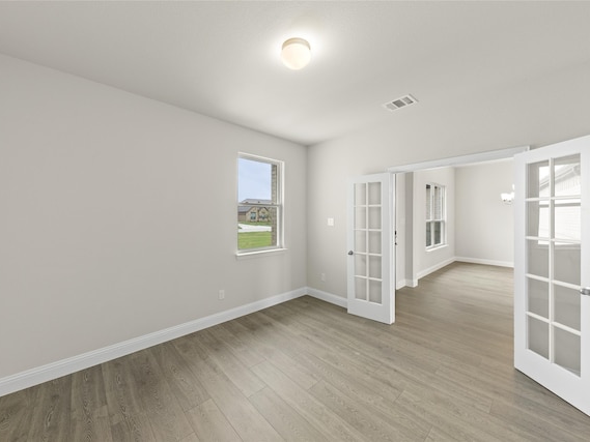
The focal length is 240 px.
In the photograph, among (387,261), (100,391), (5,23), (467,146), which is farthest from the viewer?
(387,261)

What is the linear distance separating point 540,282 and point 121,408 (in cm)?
367

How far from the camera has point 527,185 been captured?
2209mm

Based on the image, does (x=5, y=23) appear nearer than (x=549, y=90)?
Yes

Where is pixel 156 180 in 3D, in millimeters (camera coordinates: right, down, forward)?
(-1567, -456, 2674)

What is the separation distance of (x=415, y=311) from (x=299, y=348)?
2065 mm

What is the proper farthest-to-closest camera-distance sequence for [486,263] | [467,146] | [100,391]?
[486,263] → [467,146] → [100,391]

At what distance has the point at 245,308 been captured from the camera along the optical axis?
3.47 meters

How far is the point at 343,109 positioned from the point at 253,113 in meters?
1.11

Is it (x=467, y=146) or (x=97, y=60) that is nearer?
(x=97, y=60)

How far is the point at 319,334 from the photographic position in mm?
2932

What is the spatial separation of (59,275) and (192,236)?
1.23m

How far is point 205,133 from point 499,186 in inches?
315

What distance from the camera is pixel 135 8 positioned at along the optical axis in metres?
1.49

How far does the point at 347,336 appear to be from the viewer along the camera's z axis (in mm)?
2893

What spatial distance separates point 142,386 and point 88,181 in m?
1.92

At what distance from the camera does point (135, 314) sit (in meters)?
2.54

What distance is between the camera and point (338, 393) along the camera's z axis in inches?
77.1

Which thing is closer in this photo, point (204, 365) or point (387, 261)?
point (204, 365)

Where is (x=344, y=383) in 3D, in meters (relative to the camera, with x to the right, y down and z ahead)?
(0.42, 1.40, 2.08)

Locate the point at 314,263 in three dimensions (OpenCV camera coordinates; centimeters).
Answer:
(34, 75, 429)

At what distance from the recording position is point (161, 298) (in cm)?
272

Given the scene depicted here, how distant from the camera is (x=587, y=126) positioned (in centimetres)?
205
